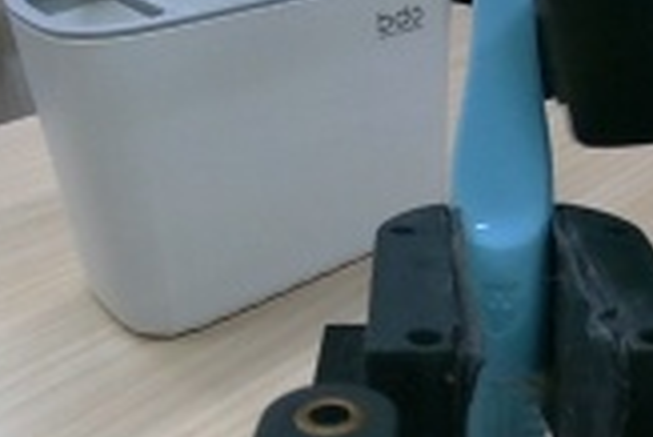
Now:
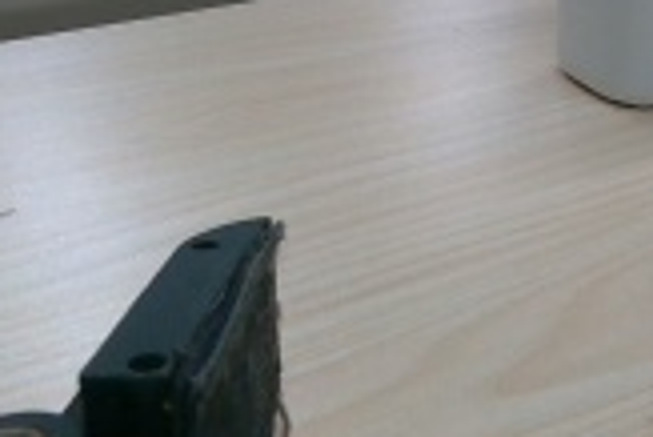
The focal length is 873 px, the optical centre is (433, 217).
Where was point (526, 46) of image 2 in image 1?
[66, 246]
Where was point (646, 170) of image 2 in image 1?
out of view
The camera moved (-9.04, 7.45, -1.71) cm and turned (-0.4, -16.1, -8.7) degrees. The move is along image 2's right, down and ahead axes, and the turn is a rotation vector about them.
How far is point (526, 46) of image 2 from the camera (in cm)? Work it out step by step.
In image 1: (66, 246)
Lens distortion: small
With the camera's turn undone = (66, 246) rotated by (0.4, 16.1, 8.7) degrees = (330, 204)
Disparity in x = 330 − 526 = -196 px
Pixels from centre = 330 − 433 = -103 px
Depth = (focal length × move right − pixels from centre × move ahead) ÷ disparity = (873 × (-9.04) − (-103) × (-1.71)) ÷ (-196) = (-7891.92 − 176.13) ÷ (-196) = -8068.05 ÷ (-196) = 41.2 cm
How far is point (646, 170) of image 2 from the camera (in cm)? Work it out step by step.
In image 1: out of view, so can't triangulate
Depth by eye ≈ 29.4 cm
